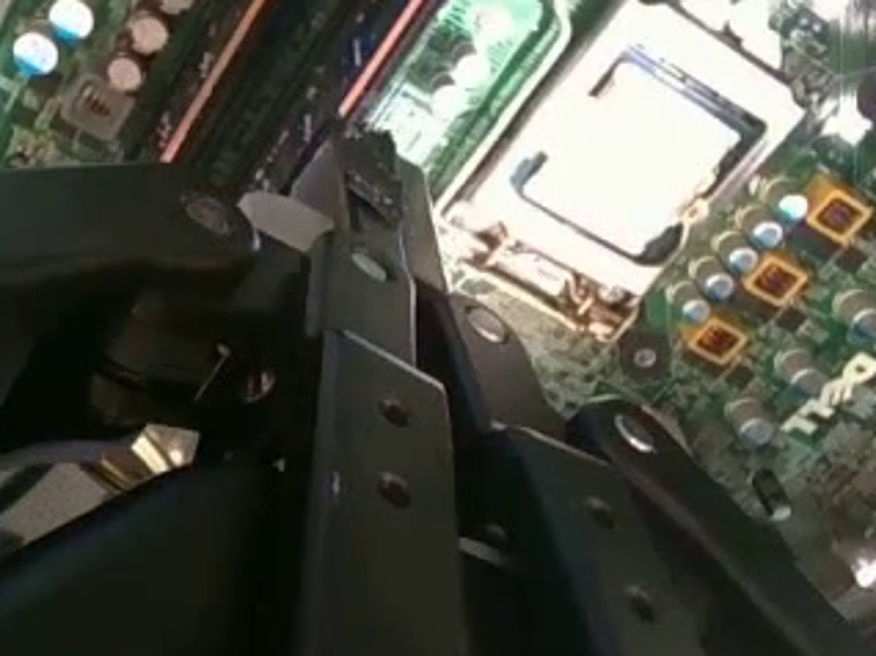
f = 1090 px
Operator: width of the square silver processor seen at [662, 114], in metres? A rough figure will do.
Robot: Somewhere near 0.06 metres.
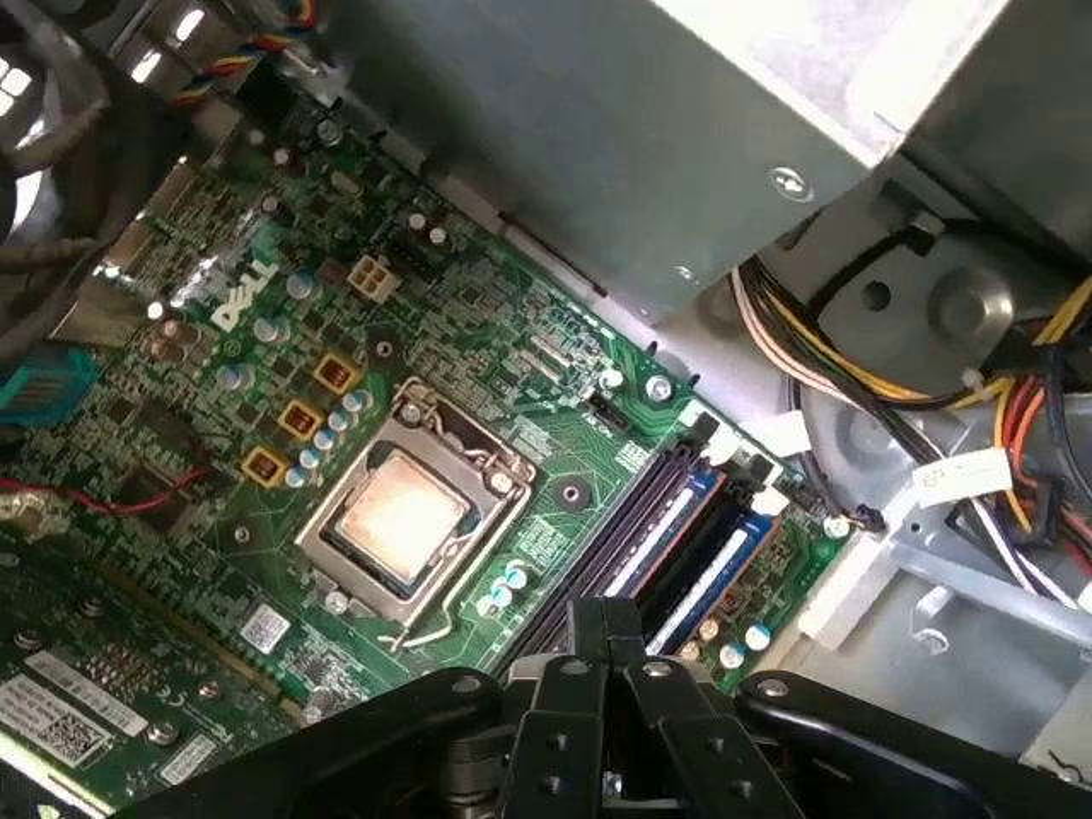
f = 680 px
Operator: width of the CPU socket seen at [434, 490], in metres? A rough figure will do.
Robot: Somewhere near 0.05 metres.
